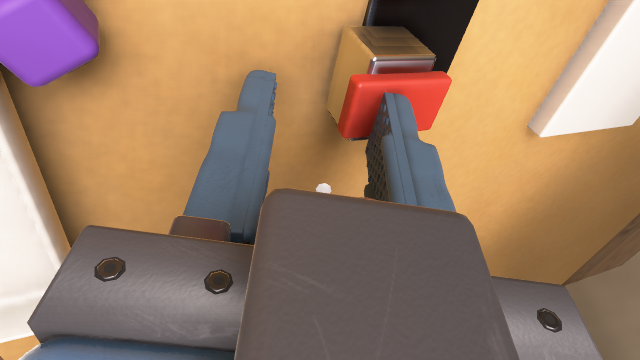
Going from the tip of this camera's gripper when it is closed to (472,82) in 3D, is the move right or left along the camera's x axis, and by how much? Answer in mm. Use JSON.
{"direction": "right", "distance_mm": 82}

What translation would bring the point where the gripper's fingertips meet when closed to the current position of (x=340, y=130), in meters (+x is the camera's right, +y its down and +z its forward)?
(0.007, 0.006, 0.003)

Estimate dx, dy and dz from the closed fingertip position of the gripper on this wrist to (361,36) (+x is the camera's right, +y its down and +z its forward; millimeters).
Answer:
(14, -30, -1)

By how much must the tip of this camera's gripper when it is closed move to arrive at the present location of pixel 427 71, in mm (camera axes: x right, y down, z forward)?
(41, -17, 2)

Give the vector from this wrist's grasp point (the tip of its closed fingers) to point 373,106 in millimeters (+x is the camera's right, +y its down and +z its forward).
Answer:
(19, -2, -4)

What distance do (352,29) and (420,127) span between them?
50 mm

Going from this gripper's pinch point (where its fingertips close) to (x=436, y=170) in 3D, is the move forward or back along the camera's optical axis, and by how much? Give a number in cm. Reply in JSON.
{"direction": "back", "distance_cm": 3.8}

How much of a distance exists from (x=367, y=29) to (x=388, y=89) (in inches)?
1.19

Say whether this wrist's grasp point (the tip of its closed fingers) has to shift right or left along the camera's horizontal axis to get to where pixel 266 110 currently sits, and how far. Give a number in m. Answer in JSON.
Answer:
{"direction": "left", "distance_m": 0.018}

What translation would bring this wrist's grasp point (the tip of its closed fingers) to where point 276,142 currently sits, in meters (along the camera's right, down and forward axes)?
(-0.023, 0.008, 0.039)

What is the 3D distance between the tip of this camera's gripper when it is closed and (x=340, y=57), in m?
0.03

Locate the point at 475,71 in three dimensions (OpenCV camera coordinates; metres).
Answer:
(0.083, -0.058, 0.214)

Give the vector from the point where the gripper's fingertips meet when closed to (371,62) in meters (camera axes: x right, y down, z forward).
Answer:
(0.017, -0.017, -0.010)

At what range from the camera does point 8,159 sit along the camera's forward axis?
12.5 cm

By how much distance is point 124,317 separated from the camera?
0.06 m

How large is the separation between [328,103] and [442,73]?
0.05m

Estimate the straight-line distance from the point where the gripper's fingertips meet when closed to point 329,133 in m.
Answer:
0.05

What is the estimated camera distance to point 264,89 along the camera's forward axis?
0.14 m

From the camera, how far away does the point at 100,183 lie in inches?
6.83

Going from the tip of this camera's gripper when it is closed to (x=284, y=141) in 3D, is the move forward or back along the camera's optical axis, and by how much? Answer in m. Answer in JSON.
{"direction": "forward", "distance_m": 0.041}
